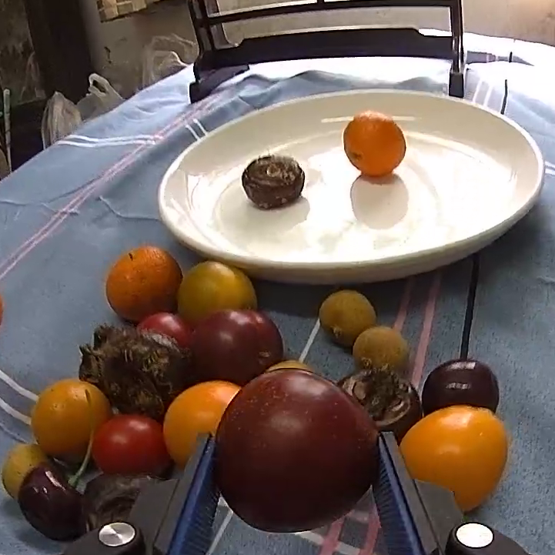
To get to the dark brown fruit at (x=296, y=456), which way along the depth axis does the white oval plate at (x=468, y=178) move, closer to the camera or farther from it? closer
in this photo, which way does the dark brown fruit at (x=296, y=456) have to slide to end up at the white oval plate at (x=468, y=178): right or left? right
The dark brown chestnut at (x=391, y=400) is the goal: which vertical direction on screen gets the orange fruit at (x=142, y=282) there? down
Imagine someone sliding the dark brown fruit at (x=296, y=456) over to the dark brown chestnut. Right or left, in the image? right
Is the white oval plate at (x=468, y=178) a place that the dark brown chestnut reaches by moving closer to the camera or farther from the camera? farther
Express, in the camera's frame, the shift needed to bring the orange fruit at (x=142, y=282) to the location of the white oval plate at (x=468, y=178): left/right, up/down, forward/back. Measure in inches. 7.8 inches to the right; 3.1 inches up; 2.3 inches forward
